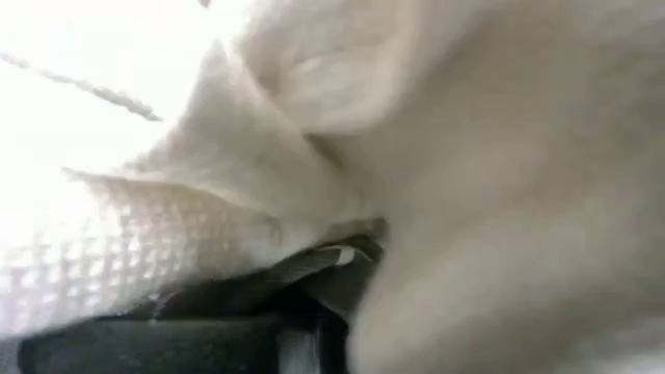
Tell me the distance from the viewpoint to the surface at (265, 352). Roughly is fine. Approx. 4 centimetres.
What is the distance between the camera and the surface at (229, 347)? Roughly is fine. Approx. 4 centimetres.
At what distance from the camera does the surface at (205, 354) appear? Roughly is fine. Approx. 4 centimetres.
